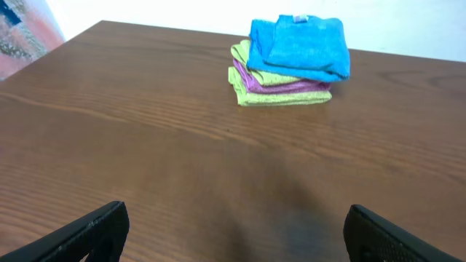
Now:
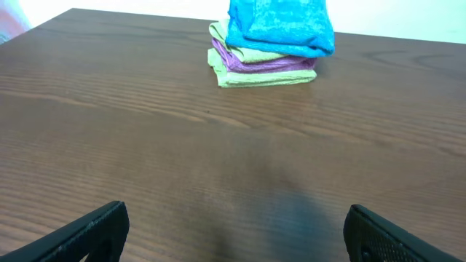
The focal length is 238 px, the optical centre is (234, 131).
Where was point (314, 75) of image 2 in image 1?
[329, 96]
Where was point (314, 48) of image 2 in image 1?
[331, 73]
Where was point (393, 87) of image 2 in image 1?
[406, 110]
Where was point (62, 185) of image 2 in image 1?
[100, 197]
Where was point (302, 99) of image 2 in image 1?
[317, 120]
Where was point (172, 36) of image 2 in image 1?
[193, 51]
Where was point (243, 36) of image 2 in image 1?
[263, 60]
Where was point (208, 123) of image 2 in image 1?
[228, 141]
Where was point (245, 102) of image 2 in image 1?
[262, 121]
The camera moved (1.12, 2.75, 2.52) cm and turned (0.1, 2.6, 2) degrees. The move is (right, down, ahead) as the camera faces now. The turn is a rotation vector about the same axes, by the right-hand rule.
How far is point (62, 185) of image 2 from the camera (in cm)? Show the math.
Same point in image 1: (100, 197)
Lens distortion: small
Without the rotation = (100, 197) rotated by (-0.1, -2.6, -2) degrees = (88, 204)
Shift in x = 88 - 62 = 26 px
Pixels from centre = 88 - 234 = -146 px
Depth = (focal length × move right - pixels from centre × move ahead) / shift = (238 × 1.12 - (-146) × 2.52) / 26 = (266.56 - (-367.92)) / 26 = 634.48 / 26 = 24.4 cm
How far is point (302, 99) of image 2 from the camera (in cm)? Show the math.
Same point in image 1: (317, 120)
Lens distortion: small
Without the rotation = (317, 120) rotated by (-0.1, -2.6, -2) degrees = (305, 118)
Shift in y = 118 - 99 = 19 px
Pixels from centre = 118 - 131 = -13 px
Depth = (focal length × move down - pixels from centre × move ahead) / shift = (238 × 2.75 - (-13) × 2.52) / 19 = (654.5 - (-32.76)) / 19 = 687.26 / 19 = 36.2 cm
